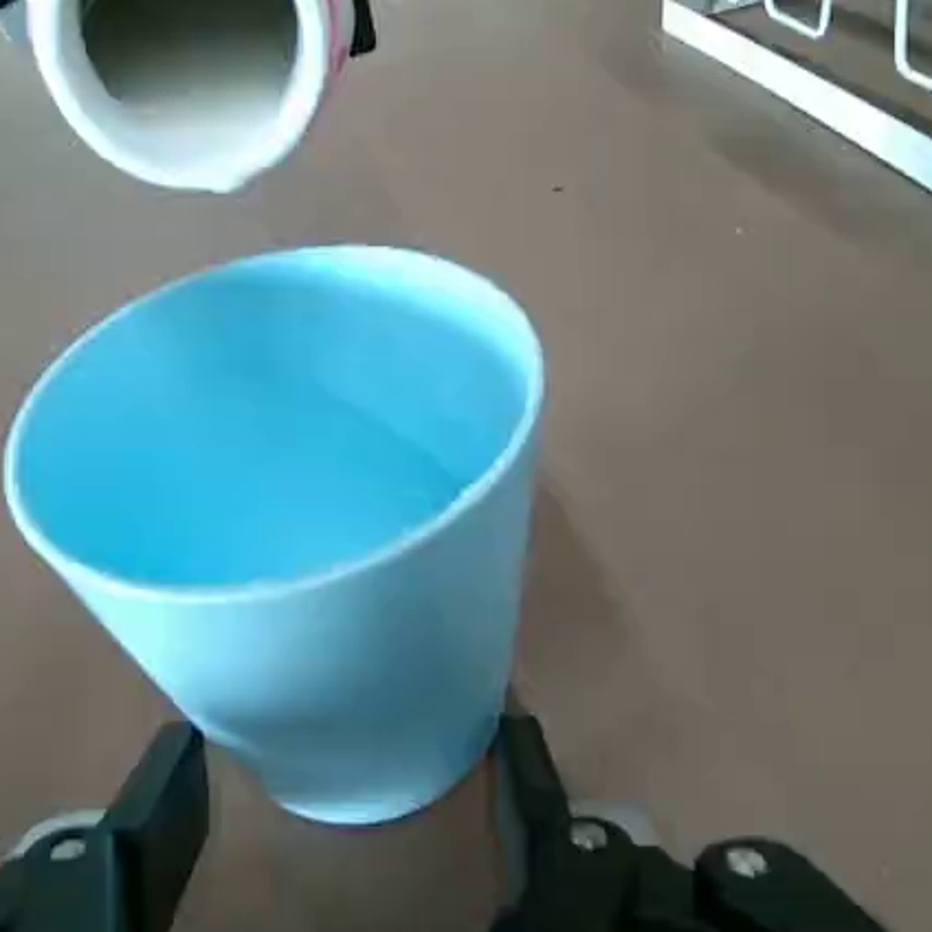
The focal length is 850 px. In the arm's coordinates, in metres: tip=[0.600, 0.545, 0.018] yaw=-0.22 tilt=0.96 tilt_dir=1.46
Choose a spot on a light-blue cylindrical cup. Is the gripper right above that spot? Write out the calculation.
Light-blue cylindrical cup: at (273, 469)
Going straight down, the gripper lands at: (370, 781)
Error right in the picture ≈ -0.008 m
Error up in the picture ≈ 0.031 m
Picture right, in the arm's axes = (cos(yaw), sin(yaw)) = (cos(-0.22), sin(-0.22)) = (0.976, -0.218)
Picture up, in the arm's axes = (-sin(yaw), cos(yaw)) = (0.218, 0.976)
Move = error right × picture right + error up × picture up = -0.008 × (0.976, -0.218) + 0.031 × (0.218, 0.976) = (-0.001, 0.032) m
Target = tip + move = (0.600, 0.545) + (-0.001, 0.032) = (0.599, 0.577) m
Distance to move = √((-0.001)² + 0.032²) = 0.032 m
Lined up (within 0.02 m)? 0.032 ≥ 0.02, so no
